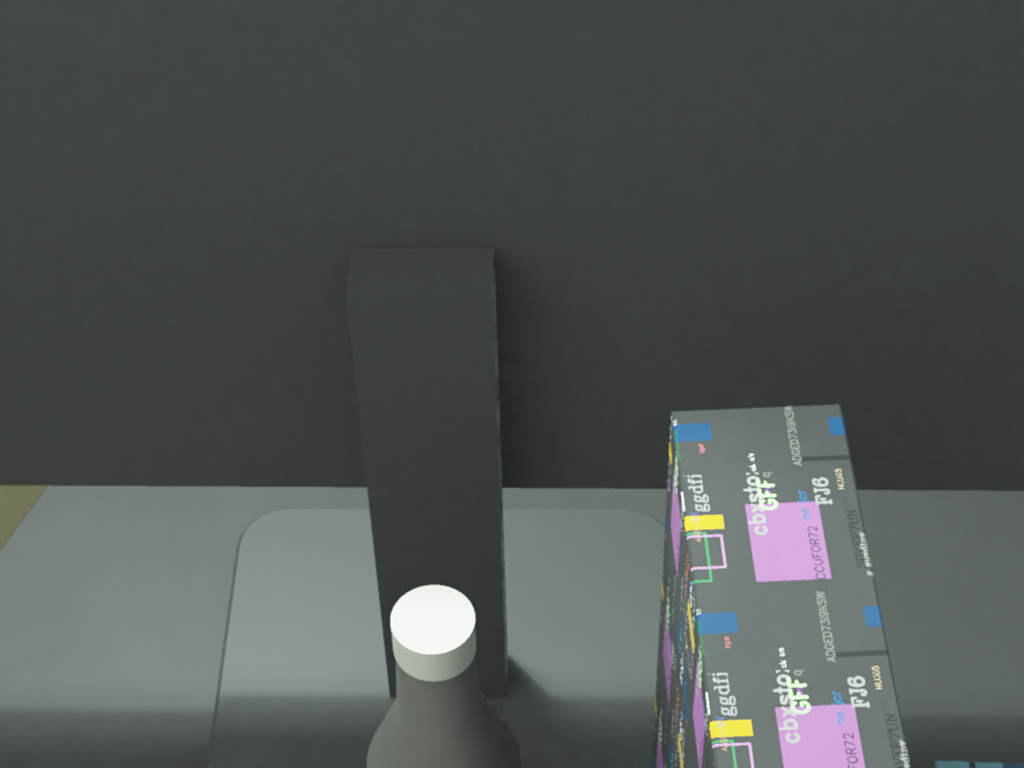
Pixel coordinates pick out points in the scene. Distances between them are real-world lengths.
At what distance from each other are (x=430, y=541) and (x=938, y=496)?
30.9 cm

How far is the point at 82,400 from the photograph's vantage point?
885 mm

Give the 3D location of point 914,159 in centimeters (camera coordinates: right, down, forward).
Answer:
(14.7, -8.2, 77.6)

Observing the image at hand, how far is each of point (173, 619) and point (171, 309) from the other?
0.248m

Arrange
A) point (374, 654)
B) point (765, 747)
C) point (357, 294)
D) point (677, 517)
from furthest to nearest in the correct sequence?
1. point (374, 654)
2. point (357, 294)
3. point (677, 517)
4. point (765, 747)

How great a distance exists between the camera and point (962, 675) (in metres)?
1.011

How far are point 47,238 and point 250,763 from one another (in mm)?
286

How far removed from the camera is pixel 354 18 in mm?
733

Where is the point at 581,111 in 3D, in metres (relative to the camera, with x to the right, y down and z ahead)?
(0.025, -0.098, 0.762)

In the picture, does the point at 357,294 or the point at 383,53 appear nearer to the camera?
the point at 383,53

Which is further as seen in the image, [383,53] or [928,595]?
[928,595]

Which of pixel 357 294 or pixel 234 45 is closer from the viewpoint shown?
pixel 234 45

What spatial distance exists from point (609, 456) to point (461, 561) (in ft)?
0.261

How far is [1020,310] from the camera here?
833 millimetres

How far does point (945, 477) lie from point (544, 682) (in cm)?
21.8

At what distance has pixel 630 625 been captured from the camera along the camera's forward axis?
3.353ft

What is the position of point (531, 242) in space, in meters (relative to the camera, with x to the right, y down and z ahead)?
(0.007, -0.054, 0.811)

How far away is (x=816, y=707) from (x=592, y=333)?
248 mm

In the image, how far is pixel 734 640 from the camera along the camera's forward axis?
0.654 meters

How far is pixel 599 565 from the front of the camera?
3.434 feet

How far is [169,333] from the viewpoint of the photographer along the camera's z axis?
0.853 meters

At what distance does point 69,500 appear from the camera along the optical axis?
1.094 meters

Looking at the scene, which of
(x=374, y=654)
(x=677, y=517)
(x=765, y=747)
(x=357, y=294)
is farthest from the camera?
(x=374, y=654)
